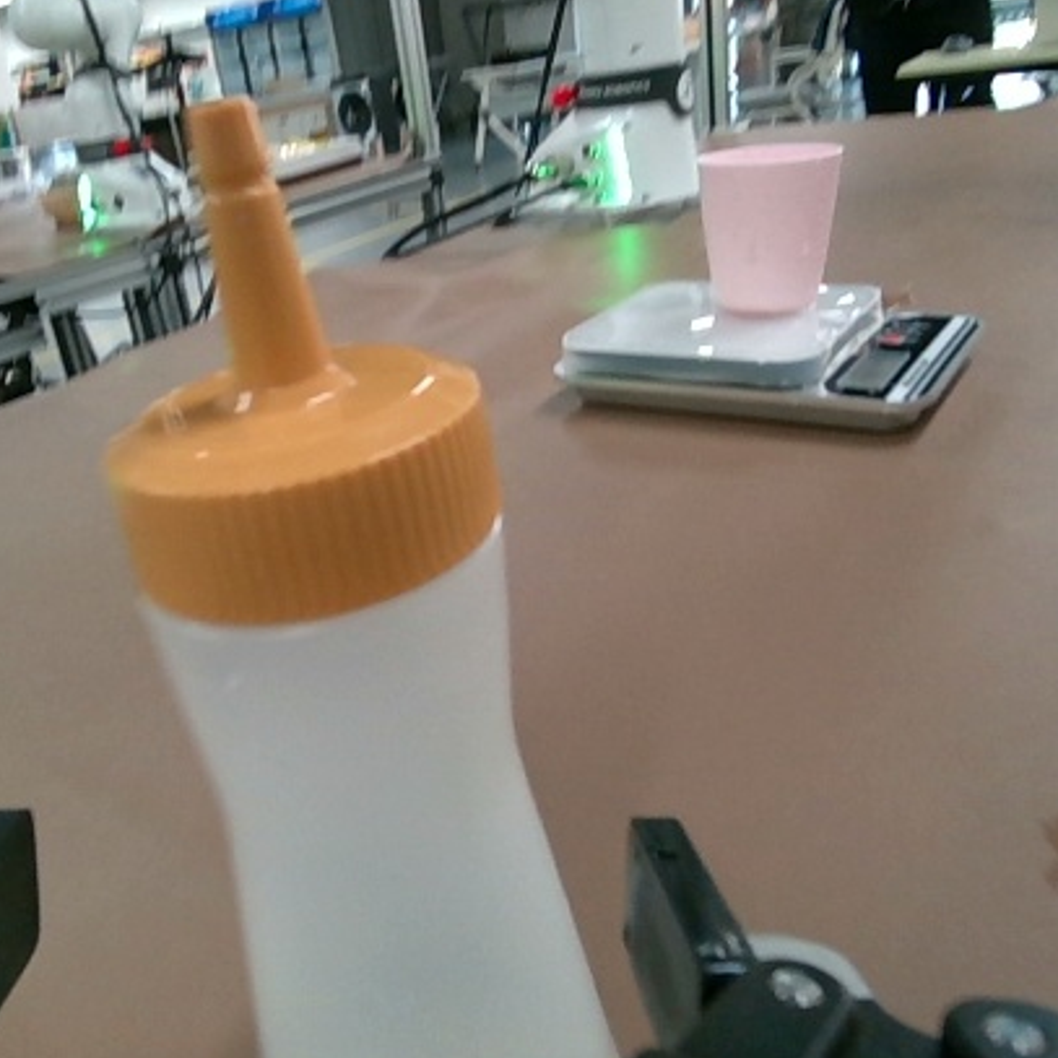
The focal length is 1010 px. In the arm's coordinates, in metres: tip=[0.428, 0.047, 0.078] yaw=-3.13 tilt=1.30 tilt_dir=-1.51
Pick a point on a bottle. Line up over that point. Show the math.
Bottle: pixel (349, 729)
Spot straight below the gripper: (340, 836)
Gap right in the picture ≈ 0.006 m
Gap up in the picture ≈ -0.003 m
Picture right, in the arm's axes = (cos(yaw), sin(yaw)) = (cos(-3.13), sin(-3.13)) = (-1.000, -0.012)
Picture up, in the arm's axes = (-sin(yaw), cos(yaw)) = (0.012, -1.000)
Move = gap right × picture right + gap up × picture up = 0.006 × (-1.000, -0.012) + (-0.003) × (0.012, -1.000) = (-0.006, 0.003) m
New position = tip + move = (0.428, 0.047) + (-0.006, 0.003) = (0.422, 0.050) m
Length of the move = √((-0.006)² + 0.003²) = 0.007 m
Lined up already (within 0.02 m)? 0.007 < 0.02, so yes
